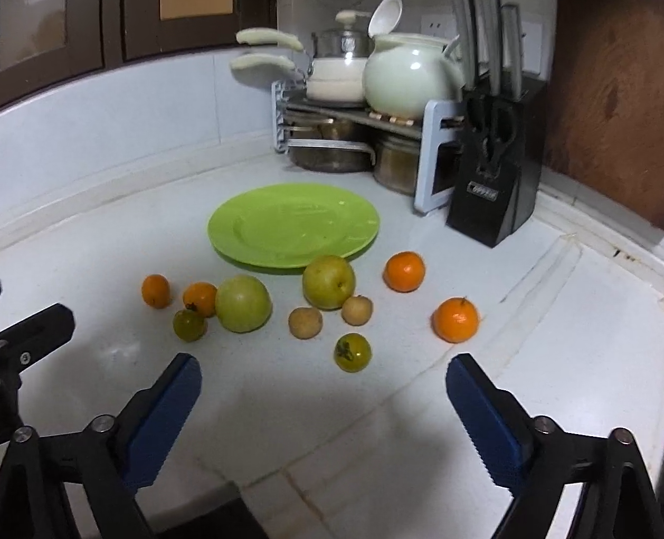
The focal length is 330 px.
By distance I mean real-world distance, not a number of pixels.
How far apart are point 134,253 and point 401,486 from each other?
0.403 metres

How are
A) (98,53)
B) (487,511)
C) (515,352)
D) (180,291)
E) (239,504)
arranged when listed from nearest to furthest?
(487,511), (239,504), (515,352), (180,291), (98,53)

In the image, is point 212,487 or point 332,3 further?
point 332,3

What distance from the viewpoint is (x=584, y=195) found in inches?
16.04

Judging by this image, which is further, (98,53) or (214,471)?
(98,53)

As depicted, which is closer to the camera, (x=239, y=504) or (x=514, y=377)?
(x=239, y=504)

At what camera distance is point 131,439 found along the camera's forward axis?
0.062m

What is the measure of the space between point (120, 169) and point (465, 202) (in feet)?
1.987

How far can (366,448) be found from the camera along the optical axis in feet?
0.642

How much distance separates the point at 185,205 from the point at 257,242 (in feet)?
0.639

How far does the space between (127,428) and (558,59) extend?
58.6cm

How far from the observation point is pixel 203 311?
276mm

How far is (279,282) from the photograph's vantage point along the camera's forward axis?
33.6cm

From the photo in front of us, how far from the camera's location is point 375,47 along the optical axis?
1.286 feet

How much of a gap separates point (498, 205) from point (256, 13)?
2.146 feet

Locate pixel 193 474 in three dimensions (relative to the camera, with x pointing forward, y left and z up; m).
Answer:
(0.171, 0.091, -0.137)

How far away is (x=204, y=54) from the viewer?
19.68 inches

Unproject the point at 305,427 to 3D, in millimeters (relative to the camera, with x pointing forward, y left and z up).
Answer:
(208, 18, -111)

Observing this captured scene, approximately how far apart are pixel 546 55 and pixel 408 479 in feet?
1.903

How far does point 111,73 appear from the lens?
40.6 centimetres

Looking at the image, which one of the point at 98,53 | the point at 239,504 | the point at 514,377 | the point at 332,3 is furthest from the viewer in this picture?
the point at 332,3

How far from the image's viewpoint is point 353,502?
164 mm

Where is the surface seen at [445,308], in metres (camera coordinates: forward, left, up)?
(0.267, -0.097, -0.034)
